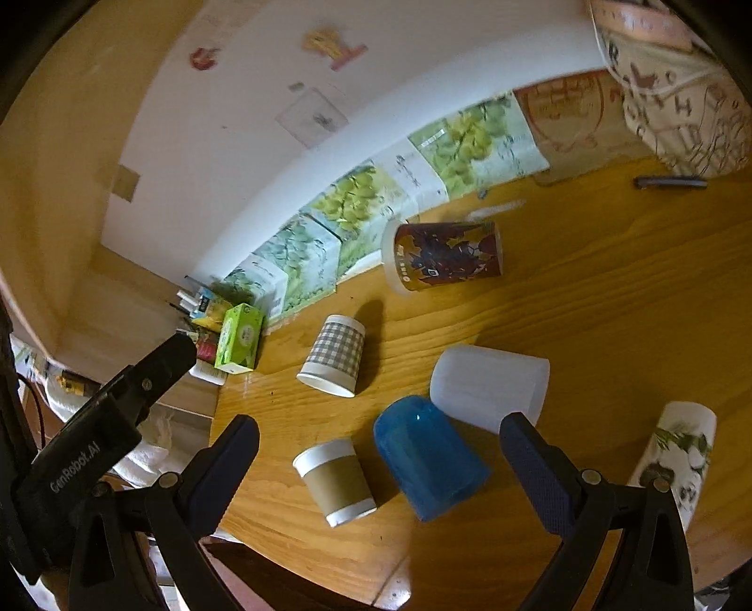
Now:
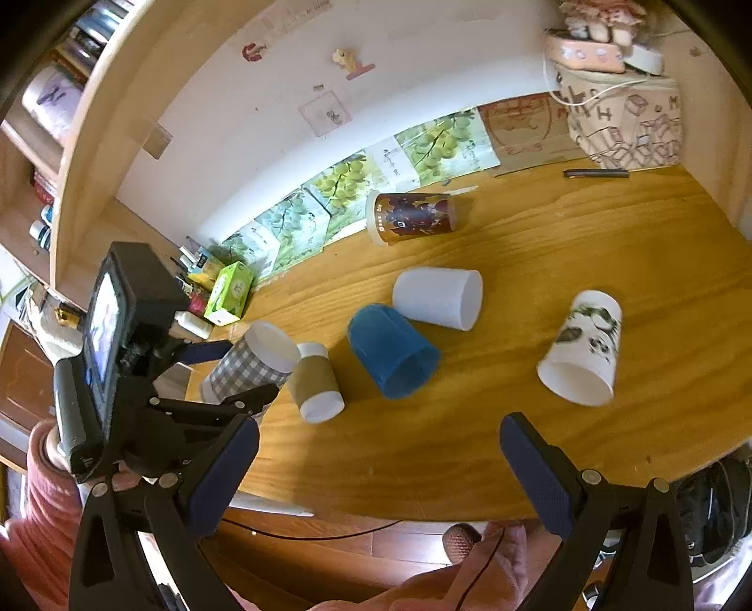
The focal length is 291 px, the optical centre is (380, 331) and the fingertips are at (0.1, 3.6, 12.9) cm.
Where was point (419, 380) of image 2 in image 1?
[466, 494]
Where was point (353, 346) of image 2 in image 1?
[383, 454]
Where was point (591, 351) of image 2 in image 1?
[678, 506]
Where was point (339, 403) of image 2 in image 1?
[370, 507]
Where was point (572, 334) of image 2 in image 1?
[662, 476]
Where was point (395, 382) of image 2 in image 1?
[439, 511]
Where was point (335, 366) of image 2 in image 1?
[362, 457]
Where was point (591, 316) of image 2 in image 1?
[688, 450]
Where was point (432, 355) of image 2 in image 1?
[484, 476]
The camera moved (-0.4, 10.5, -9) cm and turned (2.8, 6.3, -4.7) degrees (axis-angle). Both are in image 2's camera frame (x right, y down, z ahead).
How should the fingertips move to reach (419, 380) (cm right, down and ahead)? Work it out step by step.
Same point in image 1: (466, 494)
Lens distortion: too large to triangulate
Depth ≈ 30.7 cm
Right of the camera ≈ 4.2 cm
Down from the camera ≈ 5.3 cm
From the fingertips = (right, down, depth) - fingertips = (4.2, 5.3, 30.7) - (0.1, 3.6, 12.9) = (4.1, 1.7, 17.8) cm
Between the fingers? no
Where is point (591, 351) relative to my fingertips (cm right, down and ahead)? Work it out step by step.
Same point in image 1: (678, 506)
Lens distortion: too large to triangulate
Depth ≈ 17.8 cm
Right of the camera ≈ 16.0 cm
Down from the camera ≈ 1.5 cm
From the fingertips = (right, down, depth) - fingertips = (16.0, 1.5, 17.8) - (0.1, 3.6, 12.9) = (15.9, -2.1, 4.9) cm
Between the fingers? no
